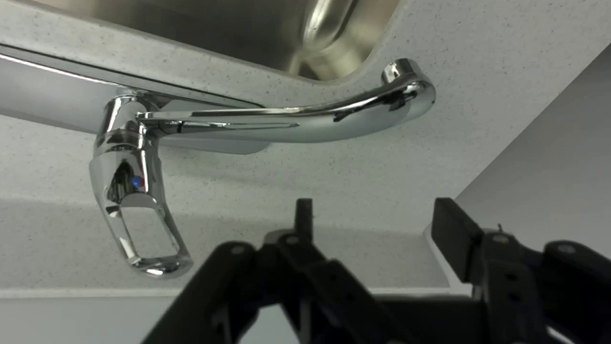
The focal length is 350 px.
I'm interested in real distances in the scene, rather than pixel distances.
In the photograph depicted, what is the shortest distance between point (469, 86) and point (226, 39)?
280 mm

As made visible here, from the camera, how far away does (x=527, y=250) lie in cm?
12.5

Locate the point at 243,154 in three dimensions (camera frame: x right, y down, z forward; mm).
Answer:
(-66, -19, 363)

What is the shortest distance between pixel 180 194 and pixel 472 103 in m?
0.345

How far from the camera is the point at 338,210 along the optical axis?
0.481 m

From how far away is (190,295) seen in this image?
9.5 centimetres

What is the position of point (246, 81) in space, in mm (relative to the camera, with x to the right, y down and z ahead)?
(-54, -82, 316)

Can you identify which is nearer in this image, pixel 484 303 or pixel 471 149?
pixel 484 303

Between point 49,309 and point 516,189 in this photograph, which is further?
point 516,189

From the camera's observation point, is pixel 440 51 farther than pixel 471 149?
No

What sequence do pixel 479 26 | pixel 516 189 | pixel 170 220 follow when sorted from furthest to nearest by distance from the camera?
pixel 516 189 → pixel 479 26 → pixel 170 220

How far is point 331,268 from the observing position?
99 mm

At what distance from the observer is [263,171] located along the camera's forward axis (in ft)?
1.312

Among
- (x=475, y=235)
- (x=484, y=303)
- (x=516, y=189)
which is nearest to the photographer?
(x=484, y=303)

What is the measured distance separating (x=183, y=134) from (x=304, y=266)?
0.203 metres

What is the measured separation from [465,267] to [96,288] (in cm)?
32.3

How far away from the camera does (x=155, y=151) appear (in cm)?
26.9

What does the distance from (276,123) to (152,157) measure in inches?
4.13

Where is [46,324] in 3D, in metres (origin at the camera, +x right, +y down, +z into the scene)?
(-0.221, 0.129, 0.298)

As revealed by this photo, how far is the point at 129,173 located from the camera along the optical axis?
238mm

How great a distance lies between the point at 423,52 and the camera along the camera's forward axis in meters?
0.335

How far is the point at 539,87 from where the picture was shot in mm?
398

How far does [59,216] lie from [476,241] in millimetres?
388
